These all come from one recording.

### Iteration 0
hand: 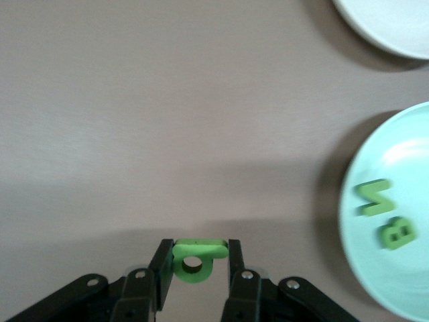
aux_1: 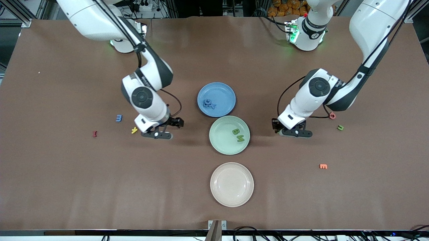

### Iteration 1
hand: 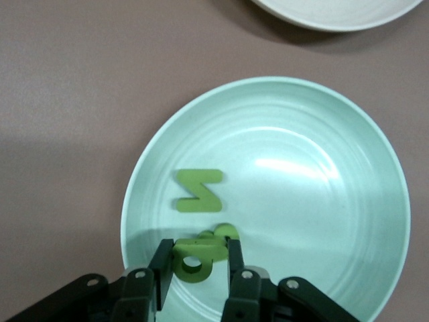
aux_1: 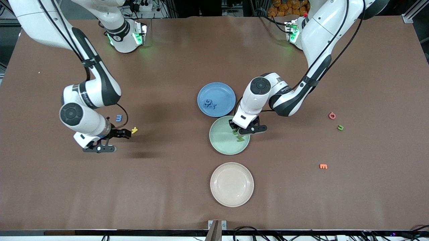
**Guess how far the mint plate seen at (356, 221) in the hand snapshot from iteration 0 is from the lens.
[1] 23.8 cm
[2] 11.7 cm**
[1] 23.8 cm

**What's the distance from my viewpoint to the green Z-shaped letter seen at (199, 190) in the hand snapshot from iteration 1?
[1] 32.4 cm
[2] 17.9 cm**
[2] 17.9 cm

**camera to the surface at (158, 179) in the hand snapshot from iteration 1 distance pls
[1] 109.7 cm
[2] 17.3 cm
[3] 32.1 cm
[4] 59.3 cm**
[2] 17.3 cm

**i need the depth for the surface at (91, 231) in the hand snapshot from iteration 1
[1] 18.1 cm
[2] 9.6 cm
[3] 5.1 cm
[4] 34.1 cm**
[1] 18.1 cm

